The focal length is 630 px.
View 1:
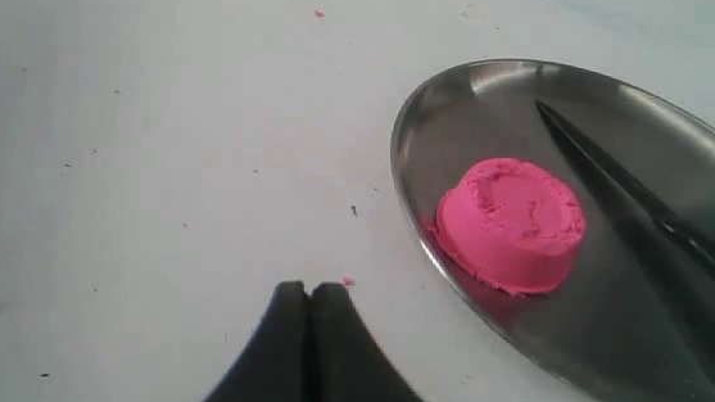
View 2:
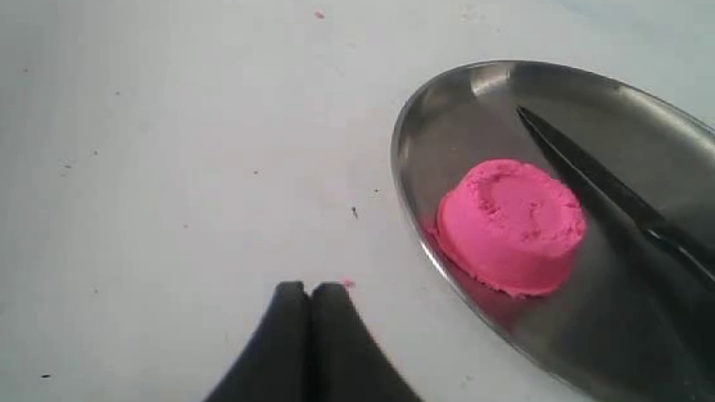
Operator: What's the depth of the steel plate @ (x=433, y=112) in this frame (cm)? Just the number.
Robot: 39.7
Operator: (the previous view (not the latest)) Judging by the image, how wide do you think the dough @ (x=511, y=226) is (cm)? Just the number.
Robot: 6.9
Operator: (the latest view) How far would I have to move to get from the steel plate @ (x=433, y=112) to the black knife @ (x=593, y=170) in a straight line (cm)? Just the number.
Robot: 10.5
